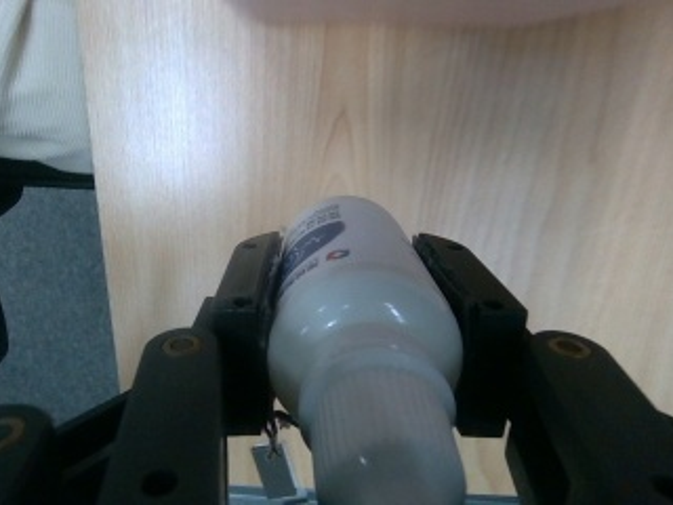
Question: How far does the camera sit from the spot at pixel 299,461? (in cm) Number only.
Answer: 30.0

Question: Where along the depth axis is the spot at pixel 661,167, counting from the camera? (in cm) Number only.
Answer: 24.2

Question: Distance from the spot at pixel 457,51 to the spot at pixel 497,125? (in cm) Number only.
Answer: 4.0

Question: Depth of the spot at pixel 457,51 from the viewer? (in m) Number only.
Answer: 0.216

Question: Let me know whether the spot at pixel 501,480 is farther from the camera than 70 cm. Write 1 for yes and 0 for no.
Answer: 0

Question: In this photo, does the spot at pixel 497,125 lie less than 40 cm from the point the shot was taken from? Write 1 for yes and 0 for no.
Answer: 1

